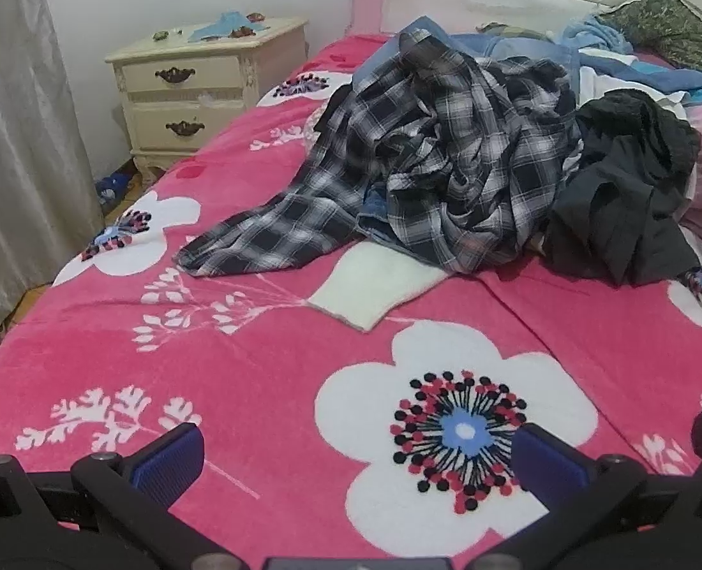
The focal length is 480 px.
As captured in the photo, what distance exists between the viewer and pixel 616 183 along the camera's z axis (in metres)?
0.455

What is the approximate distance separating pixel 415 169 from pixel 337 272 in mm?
135

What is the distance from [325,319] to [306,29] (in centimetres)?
133.0

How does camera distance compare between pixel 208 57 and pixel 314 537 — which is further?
pixel 208 57

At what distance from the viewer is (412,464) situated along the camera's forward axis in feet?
1.110

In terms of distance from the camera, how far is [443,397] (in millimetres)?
383

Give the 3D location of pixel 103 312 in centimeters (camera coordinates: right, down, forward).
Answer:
(-26.7, 2.6, 46.5)

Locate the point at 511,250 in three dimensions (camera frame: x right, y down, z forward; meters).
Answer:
(0.161, -0.036, 0.460)

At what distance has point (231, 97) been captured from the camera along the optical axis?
129.9cm

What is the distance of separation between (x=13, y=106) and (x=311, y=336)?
126.7 cm

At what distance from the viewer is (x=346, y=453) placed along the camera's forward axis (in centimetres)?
34.8

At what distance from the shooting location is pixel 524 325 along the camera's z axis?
1.442ft

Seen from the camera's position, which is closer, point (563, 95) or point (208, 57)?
point (563, 95)

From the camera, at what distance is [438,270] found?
0.493 m

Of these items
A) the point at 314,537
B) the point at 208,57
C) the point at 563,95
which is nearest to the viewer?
the point at 314,537

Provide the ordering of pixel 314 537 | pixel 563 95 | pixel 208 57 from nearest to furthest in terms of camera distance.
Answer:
pixel 314 537
pixel 563 95
pixel 208 57

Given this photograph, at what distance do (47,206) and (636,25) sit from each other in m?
1.728

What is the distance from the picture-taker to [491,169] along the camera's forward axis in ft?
1.474

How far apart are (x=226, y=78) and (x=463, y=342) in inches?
45.10

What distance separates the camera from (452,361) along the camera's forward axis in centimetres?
41.2

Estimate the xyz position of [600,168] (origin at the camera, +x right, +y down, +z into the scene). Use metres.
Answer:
(0.279, -0.135, 0.473)

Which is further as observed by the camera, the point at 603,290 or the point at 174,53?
the point at 174,53

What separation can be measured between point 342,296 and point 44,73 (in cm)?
135.4
